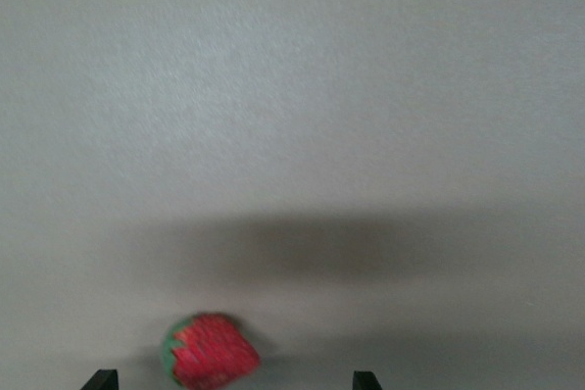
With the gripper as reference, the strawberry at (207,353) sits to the left.
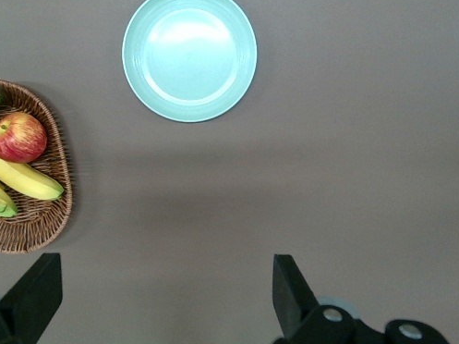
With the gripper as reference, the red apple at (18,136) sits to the left.
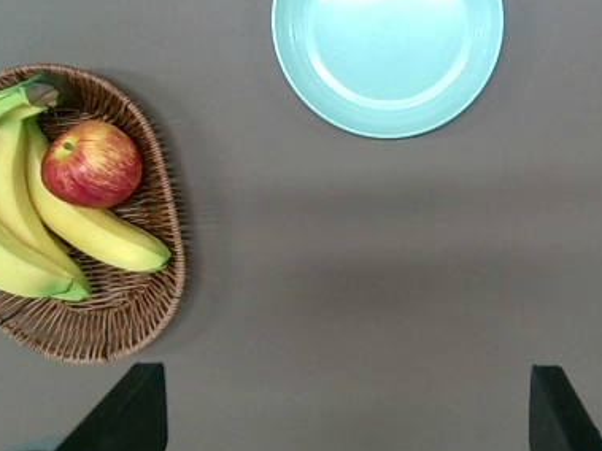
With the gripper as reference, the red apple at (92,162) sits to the left.
